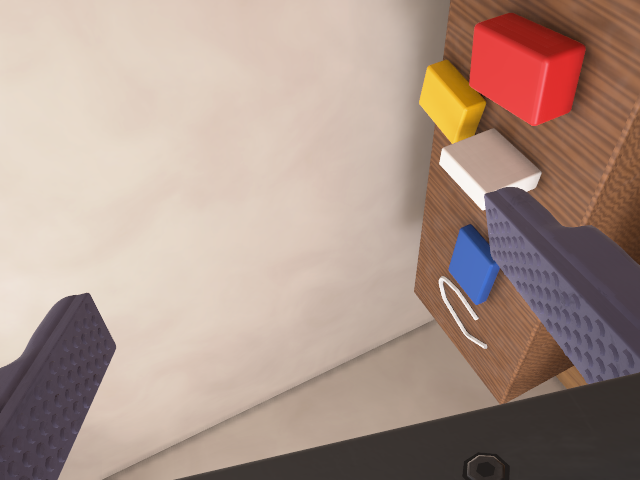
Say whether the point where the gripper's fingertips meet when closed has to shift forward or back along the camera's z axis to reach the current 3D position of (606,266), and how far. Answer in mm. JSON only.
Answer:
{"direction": "back", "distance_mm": 50}

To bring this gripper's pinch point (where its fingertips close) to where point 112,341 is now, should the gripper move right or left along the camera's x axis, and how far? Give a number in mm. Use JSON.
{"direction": "left", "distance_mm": 52}

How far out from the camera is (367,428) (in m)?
2.542

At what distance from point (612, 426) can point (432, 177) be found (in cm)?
152.1

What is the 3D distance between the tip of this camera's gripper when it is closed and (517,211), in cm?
6.2

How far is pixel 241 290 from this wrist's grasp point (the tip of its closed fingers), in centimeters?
186.6

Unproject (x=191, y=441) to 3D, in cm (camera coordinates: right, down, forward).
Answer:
(-60.6, 95.0, 255.0)

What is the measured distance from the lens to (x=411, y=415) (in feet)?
8.434

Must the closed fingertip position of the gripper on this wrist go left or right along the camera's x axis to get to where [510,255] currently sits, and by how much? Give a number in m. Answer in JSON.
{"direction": "right", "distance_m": 0.055}

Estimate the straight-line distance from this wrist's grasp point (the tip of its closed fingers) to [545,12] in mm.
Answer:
980

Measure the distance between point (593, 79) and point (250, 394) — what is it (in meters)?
2.077

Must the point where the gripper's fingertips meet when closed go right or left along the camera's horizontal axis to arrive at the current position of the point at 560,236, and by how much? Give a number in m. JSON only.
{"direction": "right", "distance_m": 0.059}

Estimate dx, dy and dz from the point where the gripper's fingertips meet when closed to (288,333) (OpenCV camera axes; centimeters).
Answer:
(-12.8, 39.5, 218.5)

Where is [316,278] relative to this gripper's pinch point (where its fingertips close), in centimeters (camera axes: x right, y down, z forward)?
(-0.6, 14.4, 200.2)

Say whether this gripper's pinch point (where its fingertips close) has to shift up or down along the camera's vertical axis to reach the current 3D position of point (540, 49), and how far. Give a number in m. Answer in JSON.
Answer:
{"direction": "up", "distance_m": 0.324}

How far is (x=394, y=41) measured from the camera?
1538 mm

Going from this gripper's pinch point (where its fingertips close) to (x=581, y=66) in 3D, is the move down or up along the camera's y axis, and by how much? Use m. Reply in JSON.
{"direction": "up", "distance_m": 0.302}

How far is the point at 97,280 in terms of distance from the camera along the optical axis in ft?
5.377

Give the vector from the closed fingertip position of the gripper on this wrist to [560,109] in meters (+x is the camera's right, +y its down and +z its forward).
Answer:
(0.432, -0.240, 0.802)

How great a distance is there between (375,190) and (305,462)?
190.9 centimetres
